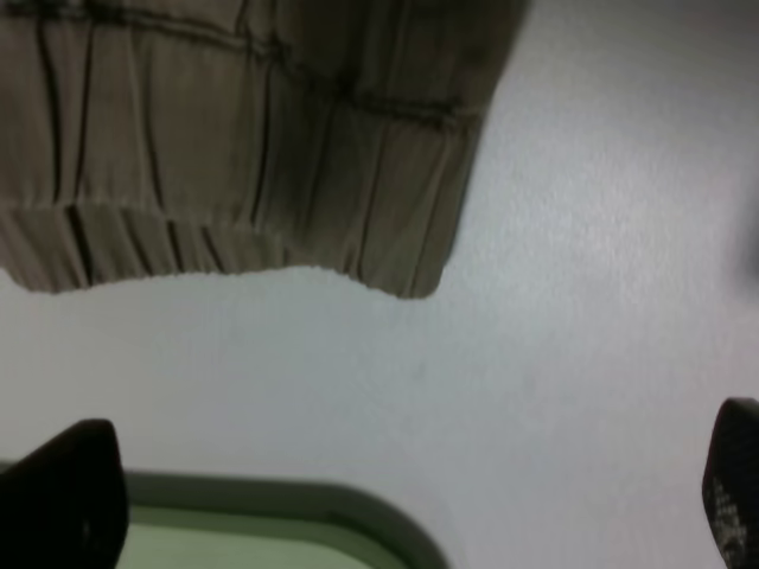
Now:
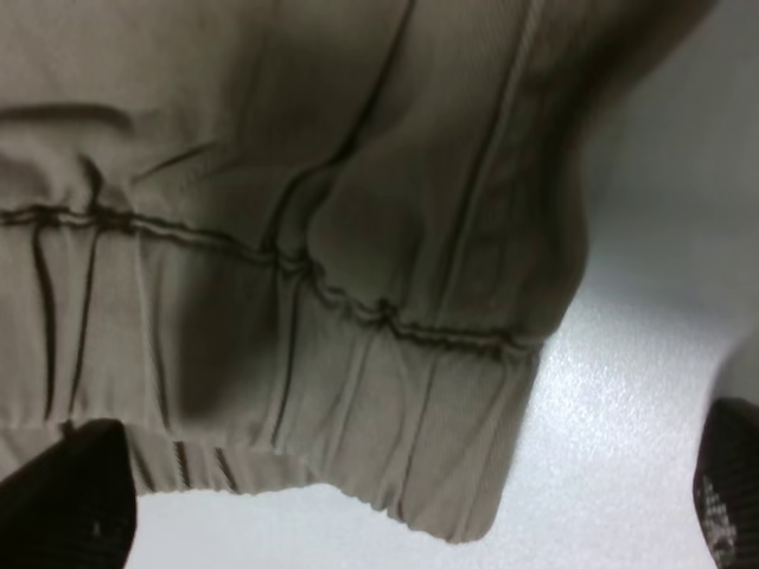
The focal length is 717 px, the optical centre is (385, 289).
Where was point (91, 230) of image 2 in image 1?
[88, 22]
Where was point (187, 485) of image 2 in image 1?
[181, 268]
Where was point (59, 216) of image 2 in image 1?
[59, 9]
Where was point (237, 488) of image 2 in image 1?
[224, 270]
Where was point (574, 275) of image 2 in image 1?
[503, 50]
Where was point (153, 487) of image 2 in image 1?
[151, 271]
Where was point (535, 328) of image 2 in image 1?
[470, 101]
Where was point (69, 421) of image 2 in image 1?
[74, 206]
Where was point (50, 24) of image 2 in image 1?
out of view
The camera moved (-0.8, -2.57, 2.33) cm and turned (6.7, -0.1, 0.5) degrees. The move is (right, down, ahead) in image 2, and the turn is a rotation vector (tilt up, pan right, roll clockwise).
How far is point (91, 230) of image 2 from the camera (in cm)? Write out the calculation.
Match in image 1: (88, 22)
Lens distortion: small
With the camera's turn undone = (88, 22) rotated by (-6.7, 0.1, -0.5) degrees = (98, 117)
Shift in y = 117 − 230 = -113 px
Pixels from centre = 117 − 289 = -172 px
Depth = (focal length × move down − pixels from centre × move ahead) / shift = (717 × (-2.57) − (-172) × 2.33) / (-113) = (-1842.69 − (-400.76)) / (-113) = -1441.93 / (-113) = 12.8 cm
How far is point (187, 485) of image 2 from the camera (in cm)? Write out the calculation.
Match in image 1: (181, 268)
Lens distortion: small
With the camera's turn undone = (181, 268) rotated by (-6.7, 0.1, -0.5) degrees = (182, 354)
Shift in y = 354 − 485 = -131 px
Pixels from centre = 354 − 289 = 65 px
Depth = (focal length × move down − pixels from centre × move ahead) / shift = (717 × (-2.57) − 65 × 2.33) / (-131) = (-1842.69 − 151.45) / (-131) = -1994.14 / (-131) = 15.2 cm
